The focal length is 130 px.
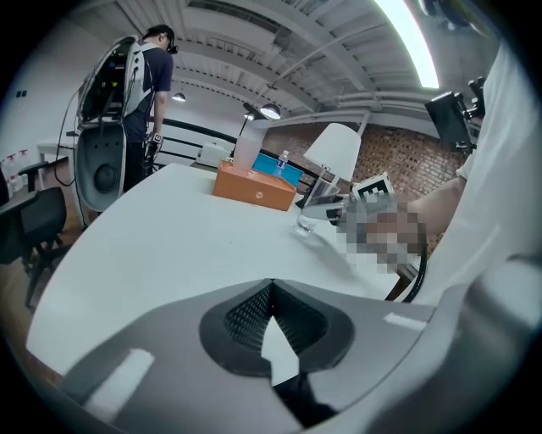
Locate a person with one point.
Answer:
(152, 96)

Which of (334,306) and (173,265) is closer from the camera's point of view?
(334,306)

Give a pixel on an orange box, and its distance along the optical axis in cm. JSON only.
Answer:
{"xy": [253, 186], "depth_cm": 34.3}

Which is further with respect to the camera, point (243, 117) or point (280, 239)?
point (243, 117)

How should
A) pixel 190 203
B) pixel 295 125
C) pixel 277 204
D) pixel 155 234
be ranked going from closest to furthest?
pixel 155 234 → pixel 190 203 → pixel 277 204 → pixel 295 125

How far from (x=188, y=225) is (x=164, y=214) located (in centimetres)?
5.0

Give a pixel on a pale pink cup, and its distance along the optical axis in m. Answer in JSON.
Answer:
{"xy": [247, 153], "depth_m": 0.347}

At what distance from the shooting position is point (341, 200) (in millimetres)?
268

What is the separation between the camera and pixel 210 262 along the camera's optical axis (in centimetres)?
15.0

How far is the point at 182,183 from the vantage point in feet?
0.991

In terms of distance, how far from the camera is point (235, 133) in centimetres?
449.0

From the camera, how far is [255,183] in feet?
1.119

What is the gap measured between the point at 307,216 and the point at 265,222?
0.329ft

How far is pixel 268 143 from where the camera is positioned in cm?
534.0

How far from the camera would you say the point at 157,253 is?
0.398ft

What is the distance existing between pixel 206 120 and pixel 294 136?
10.900 feet

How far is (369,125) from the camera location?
1.715m

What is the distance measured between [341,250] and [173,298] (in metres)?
0.389

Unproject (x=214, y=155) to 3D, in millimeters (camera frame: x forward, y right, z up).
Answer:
(590, -290, 316)

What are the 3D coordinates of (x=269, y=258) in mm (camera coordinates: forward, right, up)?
(201, -2, -69)
